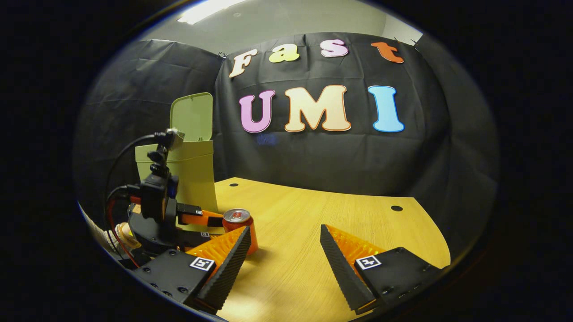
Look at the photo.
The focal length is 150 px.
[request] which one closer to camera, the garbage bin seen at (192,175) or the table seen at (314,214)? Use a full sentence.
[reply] Between the table seen at (314,214) and the garbage bin seen at (192,175), the nearer to the camera turns out to be the garbage bin.
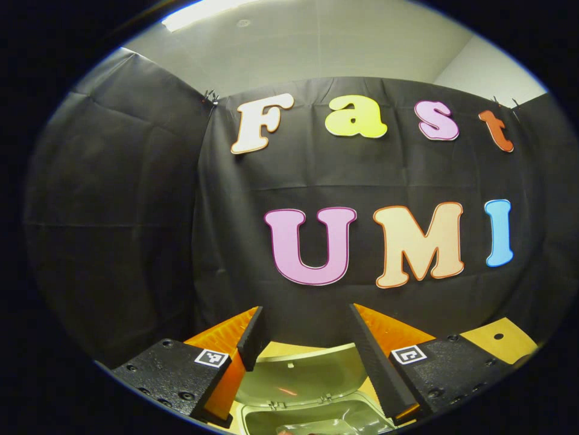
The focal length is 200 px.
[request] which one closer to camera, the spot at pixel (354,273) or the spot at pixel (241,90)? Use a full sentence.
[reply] Between the spot at pixel (241,90) and the spot at pixel (354,273), the nearer to the camera turns out to be the spot at pixel (354,273).
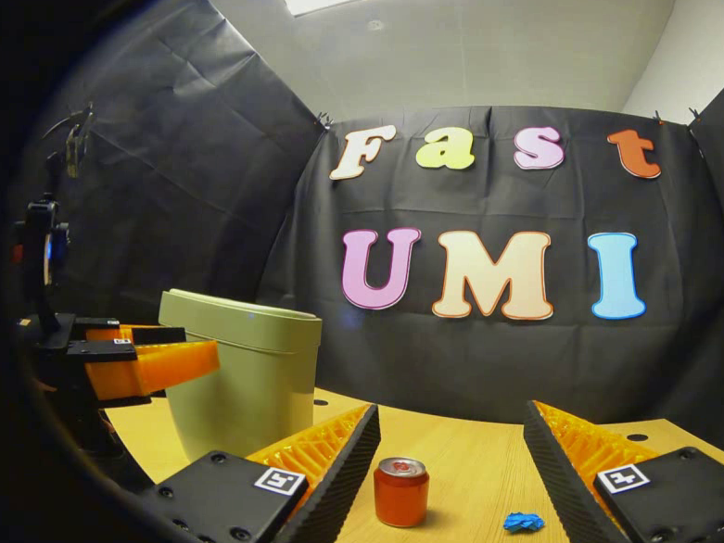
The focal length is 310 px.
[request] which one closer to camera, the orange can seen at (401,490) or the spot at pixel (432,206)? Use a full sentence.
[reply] Between the spot at pixel (432,206) and the orange can seen at (401,490), the nearer to the camera turns out to be the orange can seen at (401,490).
